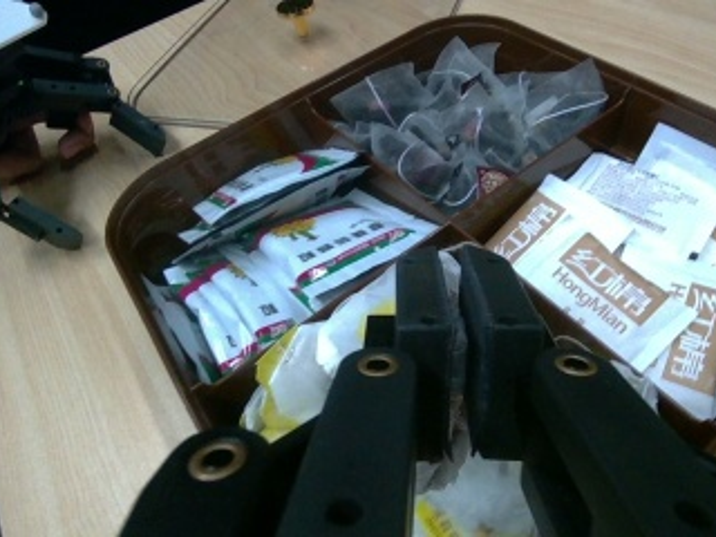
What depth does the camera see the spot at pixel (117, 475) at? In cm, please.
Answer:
23.0 cm.
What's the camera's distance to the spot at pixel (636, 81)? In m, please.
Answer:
0.231 m.
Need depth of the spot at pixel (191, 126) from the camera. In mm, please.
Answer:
389 mm.
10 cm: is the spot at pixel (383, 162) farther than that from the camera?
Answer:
Yes.
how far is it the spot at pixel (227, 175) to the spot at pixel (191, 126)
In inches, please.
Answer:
5.2 in.
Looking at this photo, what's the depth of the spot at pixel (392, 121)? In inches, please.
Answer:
10.9 in.
